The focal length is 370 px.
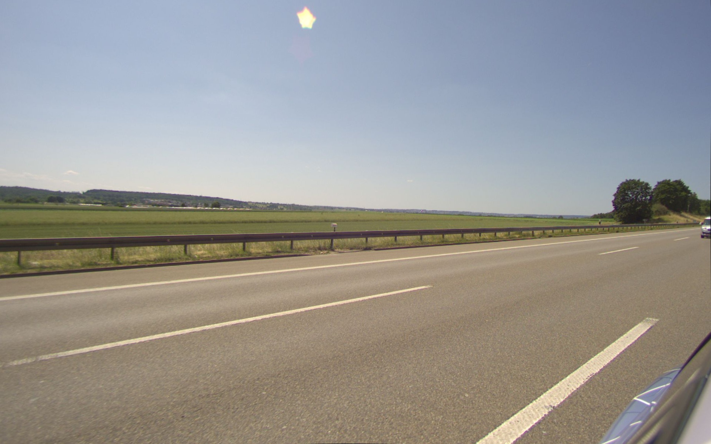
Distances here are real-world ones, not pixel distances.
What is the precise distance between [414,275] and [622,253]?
11.8 meters

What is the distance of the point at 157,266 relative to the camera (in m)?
10.6

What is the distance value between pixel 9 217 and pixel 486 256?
6889 centimetres

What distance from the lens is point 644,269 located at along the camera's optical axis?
35.9 ft

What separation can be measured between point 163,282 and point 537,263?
11.0 m

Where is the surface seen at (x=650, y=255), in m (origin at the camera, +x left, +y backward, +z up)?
(-12.38, -15.20, -1.49)

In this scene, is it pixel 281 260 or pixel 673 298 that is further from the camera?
pixel 281 260

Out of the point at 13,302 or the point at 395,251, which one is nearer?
the point at 13,302

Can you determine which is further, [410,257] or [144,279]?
[410,257]

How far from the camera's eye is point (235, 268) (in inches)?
412

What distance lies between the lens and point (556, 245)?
20.8m

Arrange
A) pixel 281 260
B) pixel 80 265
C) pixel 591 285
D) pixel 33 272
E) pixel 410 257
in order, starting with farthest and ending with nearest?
pixel 410 257 → pixel 281 260 → pixel 80 265 → pixel 33 272 → pixel 591 285

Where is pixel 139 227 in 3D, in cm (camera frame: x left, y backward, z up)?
(2921, -5071, -128)

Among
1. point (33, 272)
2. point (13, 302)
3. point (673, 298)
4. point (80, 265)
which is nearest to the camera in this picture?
point (13, 302)

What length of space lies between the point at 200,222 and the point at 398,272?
2433 inches

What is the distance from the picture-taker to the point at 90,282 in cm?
816

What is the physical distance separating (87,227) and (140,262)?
47.8 metres

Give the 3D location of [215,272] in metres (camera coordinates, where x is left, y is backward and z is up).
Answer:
(3.58, -9.74, -1.41)

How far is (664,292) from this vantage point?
7.61m

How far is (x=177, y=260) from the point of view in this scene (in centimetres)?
1108

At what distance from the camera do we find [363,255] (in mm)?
14169

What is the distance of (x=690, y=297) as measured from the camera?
7.00m

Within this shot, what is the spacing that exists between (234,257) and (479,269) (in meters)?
7.77
